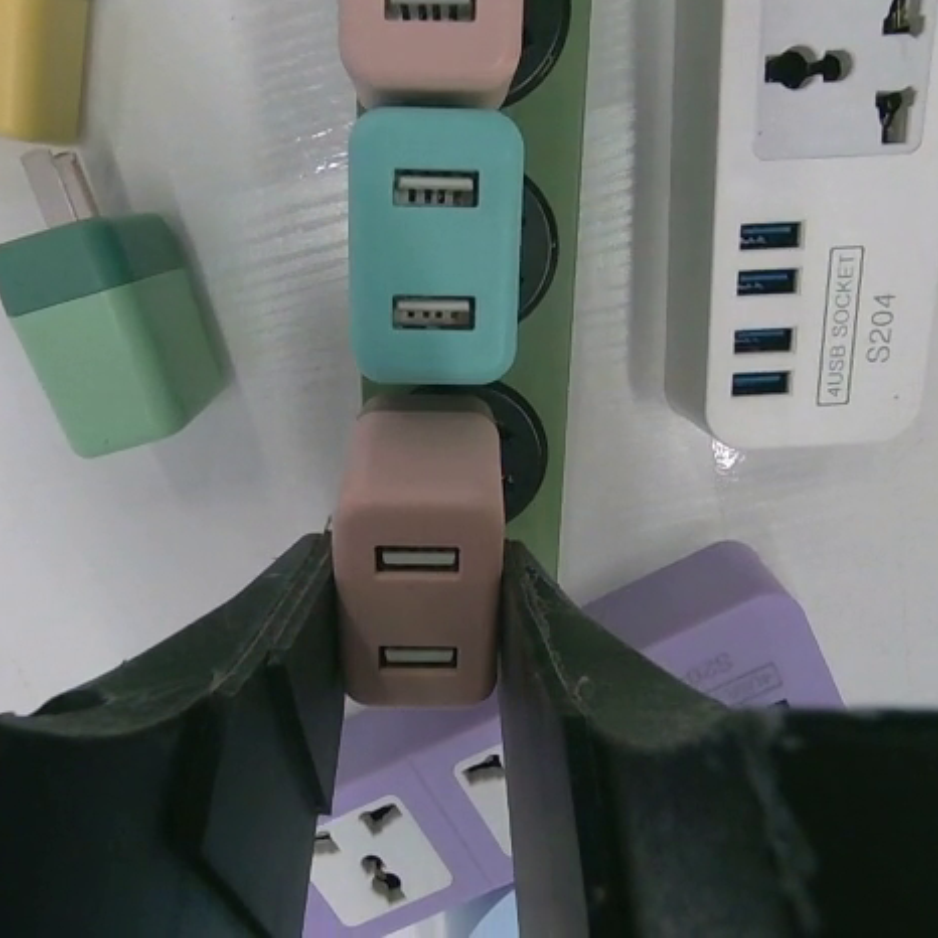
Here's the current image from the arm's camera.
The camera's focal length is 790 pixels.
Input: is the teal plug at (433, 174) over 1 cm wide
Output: Yes
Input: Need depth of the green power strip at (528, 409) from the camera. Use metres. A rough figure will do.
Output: 0.17 m
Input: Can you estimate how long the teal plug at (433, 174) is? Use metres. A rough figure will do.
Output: 0.04 m
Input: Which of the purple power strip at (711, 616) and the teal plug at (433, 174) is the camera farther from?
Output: The purple power strip
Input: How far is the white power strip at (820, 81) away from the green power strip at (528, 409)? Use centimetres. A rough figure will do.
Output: 9 cm
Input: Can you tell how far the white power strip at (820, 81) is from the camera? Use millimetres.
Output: 152 mm
